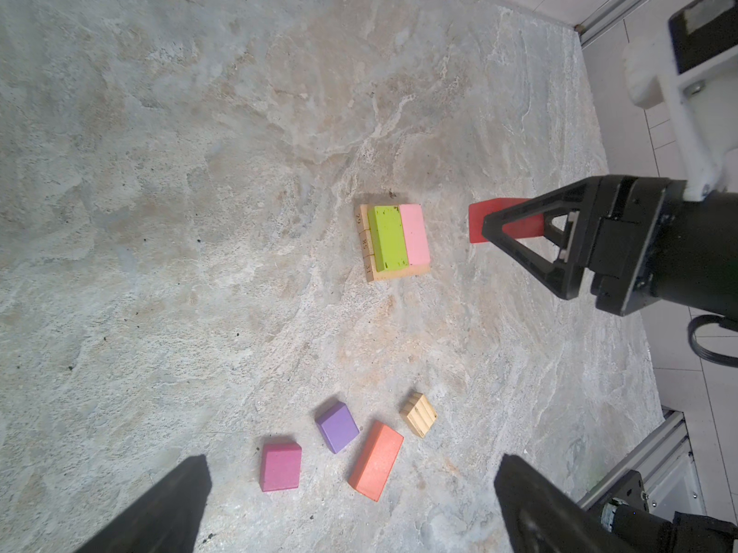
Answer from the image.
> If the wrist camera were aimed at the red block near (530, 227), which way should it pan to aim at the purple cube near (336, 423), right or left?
left
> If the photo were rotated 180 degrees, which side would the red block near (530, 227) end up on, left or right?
left
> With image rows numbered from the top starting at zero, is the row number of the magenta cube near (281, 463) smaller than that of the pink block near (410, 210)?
no
